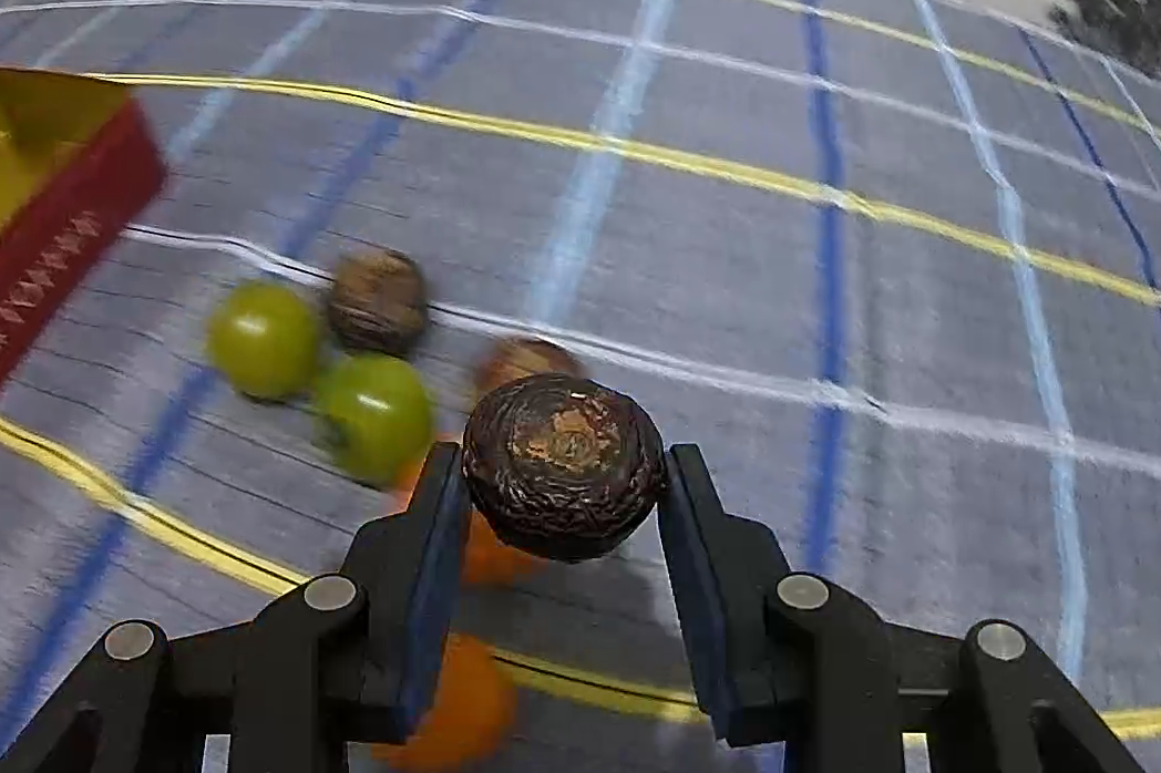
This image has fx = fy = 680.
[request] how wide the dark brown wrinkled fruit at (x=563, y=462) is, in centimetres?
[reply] 3.4 cm
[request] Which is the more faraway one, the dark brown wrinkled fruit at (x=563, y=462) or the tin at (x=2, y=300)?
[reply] the tin
